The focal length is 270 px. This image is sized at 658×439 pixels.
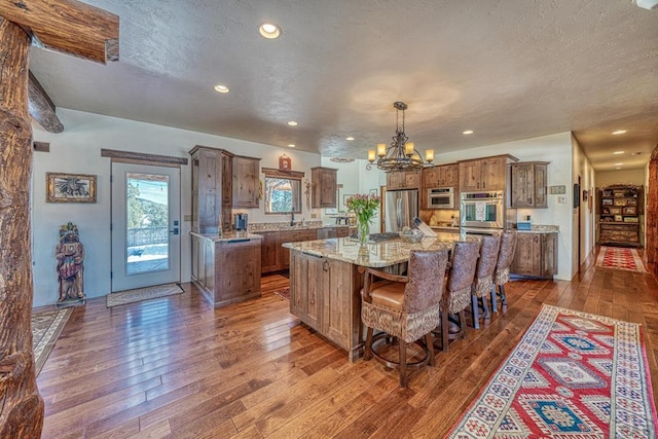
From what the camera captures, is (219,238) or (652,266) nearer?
(219,238)

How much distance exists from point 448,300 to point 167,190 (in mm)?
4632

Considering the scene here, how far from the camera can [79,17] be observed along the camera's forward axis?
3.90ft

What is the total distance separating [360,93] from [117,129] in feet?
12.5

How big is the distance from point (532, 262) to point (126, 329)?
642 centimetres

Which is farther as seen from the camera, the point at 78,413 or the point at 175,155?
the point at 175,155

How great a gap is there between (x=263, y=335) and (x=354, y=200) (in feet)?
5.73

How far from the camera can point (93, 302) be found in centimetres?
380

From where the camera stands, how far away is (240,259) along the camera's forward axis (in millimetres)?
3908

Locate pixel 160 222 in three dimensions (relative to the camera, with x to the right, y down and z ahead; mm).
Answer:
(-2878, 53, 4609)

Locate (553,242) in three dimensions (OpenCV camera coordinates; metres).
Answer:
(4.19, 0.42, 5.02)

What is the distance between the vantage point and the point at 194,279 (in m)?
4.68

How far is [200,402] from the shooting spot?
1.89 metres

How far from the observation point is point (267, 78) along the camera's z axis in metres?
2.87

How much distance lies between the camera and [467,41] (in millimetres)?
2219

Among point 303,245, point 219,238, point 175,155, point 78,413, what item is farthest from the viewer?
point 175,155

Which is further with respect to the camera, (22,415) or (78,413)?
(78,413)

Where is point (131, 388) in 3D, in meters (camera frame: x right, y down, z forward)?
(-1.50, 1.28, 2.04)

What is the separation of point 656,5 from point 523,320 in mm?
3010

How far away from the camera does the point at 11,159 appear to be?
1.02 meters

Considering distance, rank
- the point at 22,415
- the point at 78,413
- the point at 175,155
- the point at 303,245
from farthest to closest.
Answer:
the point at 175,155 > the point at 303,245 > the point at 78,413 > the point at 22,415

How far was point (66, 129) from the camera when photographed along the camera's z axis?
3.84m

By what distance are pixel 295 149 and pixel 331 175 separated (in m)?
1.09
